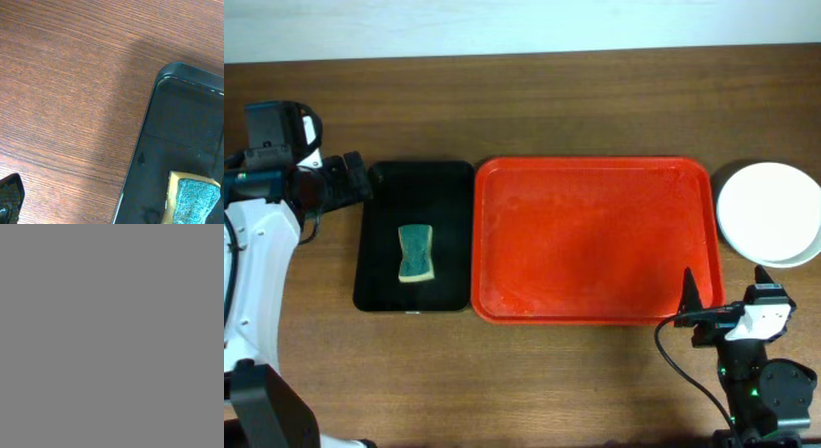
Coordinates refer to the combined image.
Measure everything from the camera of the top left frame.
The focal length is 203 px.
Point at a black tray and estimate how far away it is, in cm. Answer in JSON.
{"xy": [126, 208], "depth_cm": 24.5}
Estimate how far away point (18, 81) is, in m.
0.247
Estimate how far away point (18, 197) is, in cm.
9.1
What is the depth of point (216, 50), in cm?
26.2
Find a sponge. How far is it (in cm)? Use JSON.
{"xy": [191, 199], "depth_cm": 21.8}
